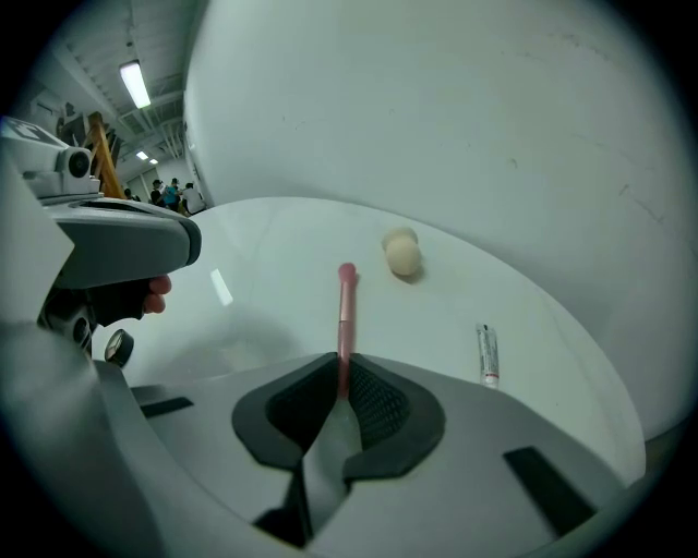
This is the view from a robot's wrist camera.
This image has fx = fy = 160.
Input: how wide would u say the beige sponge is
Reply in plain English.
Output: From the image, the width of the beige sponge is estimated at 3.4 cm.
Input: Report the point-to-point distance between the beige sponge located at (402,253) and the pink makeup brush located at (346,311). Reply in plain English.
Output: The estimated distance from the pink makeup brush to the beige sponge is 7.9 cm.
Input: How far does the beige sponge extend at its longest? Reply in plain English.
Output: Lengthwise, the beige sponge comes in at around 5.2 cm.
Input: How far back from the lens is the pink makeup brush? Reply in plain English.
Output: The range from the camera to the pink makeup brush is 14.6 cm.
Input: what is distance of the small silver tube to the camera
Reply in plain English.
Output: The estimated depth of the small silver tube from the camera is 10.5 cm.
